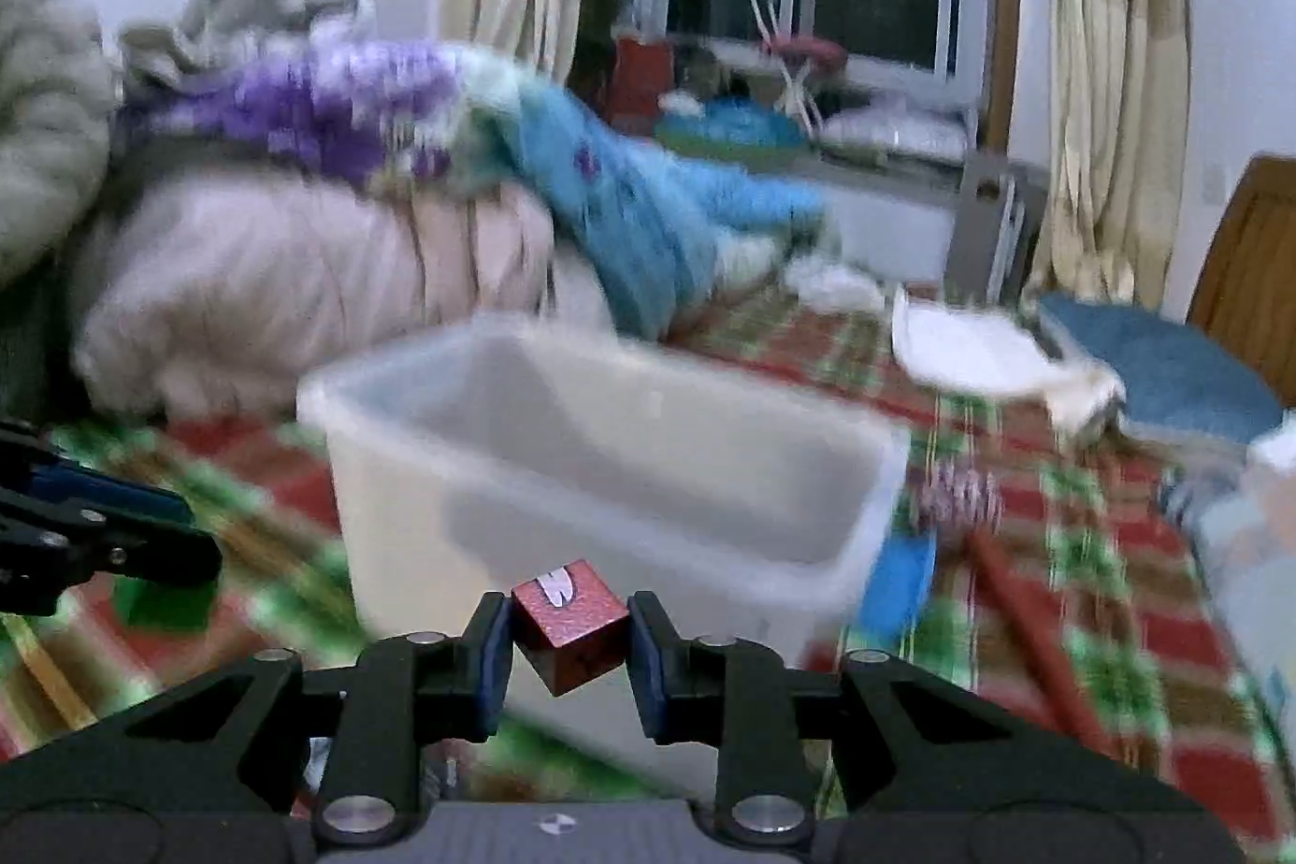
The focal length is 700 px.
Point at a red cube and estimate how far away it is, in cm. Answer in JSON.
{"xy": [573, 625], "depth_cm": 13.1}
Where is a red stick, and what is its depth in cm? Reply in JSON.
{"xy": [1036, 651], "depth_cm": 36.3}
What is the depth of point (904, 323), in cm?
101.1
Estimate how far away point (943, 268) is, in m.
1.93
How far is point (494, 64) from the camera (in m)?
0.63
